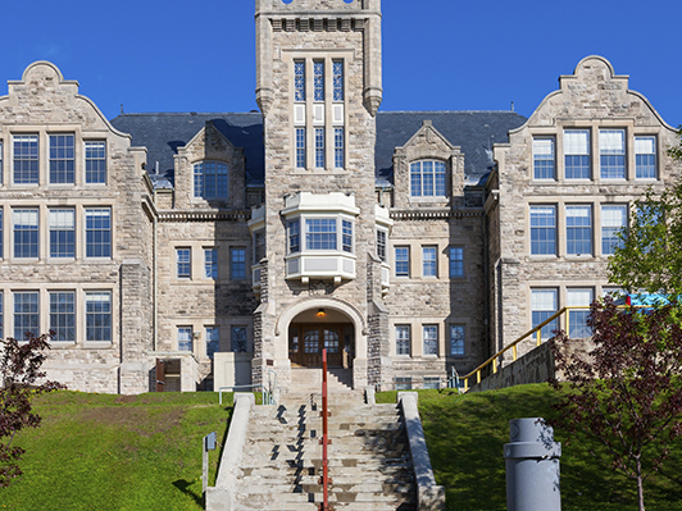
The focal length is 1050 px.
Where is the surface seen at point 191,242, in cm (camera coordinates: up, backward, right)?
(56, -4554, -652)

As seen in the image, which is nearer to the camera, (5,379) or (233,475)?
(5,379)

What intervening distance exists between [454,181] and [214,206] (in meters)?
10.6

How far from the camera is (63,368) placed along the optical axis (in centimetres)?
4149

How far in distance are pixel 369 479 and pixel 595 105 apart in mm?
24360

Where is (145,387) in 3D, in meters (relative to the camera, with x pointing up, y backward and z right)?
(-5.27, -41.73, -7.81)

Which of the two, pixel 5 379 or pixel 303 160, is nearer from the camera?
pixel 5 379

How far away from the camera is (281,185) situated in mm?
42183

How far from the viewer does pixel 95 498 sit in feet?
75.6

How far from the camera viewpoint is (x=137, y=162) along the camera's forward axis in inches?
1679

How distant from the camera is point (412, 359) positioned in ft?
149

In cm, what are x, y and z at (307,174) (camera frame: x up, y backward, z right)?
(327, -4222, -137)

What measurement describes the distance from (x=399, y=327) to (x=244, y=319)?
675 centimetres

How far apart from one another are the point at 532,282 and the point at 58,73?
2130cm

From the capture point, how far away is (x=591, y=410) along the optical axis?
1751cm

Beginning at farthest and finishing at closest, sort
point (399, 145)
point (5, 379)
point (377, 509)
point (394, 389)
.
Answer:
1. point (399, 145)
2. point (394, 389)
3. point (377, 509)
4. point (5, 379)

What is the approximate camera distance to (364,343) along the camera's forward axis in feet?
135

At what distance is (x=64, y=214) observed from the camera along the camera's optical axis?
42612mm

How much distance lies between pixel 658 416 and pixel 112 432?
15197 millimetres

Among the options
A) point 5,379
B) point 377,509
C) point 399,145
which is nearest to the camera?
point 5,379

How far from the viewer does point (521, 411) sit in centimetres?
2722

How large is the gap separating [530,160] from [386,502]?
23.2 metres
